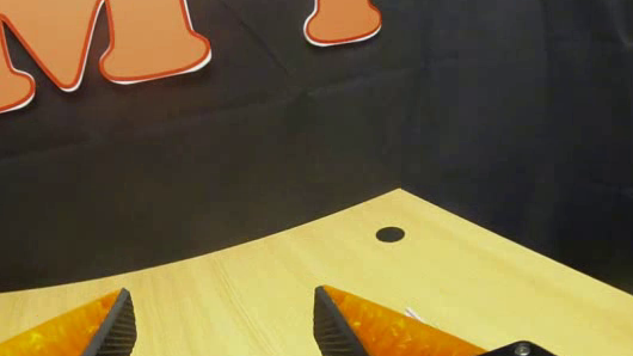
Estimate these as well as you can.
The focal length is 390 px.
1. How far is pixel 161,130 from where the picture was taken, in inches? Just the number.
19.6
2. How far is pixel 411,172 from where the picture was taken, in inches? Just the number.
33.6
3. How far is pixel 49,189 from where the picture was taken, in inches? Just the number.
17.6
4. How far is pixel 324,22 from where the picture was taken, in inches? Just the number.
21.9
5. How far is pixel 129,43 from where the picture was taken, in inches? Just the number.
16.2
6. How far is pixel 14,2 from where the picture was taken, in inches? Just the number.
11.9
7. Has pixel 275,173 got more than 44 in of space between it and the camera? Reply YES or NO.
NO.
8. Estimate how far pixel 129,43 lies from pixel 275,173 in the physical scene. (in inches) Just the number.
13.3
